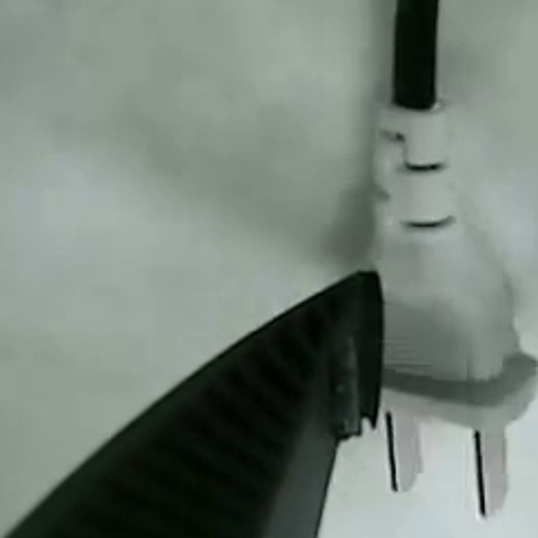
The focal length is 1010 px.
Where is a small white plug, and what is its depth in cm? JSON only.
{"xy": [459, 367], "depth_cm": 12.5}
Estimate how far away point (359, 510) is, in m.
0.14
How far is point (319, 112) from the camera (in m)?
0.12
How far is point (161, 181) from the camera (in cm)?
12.1
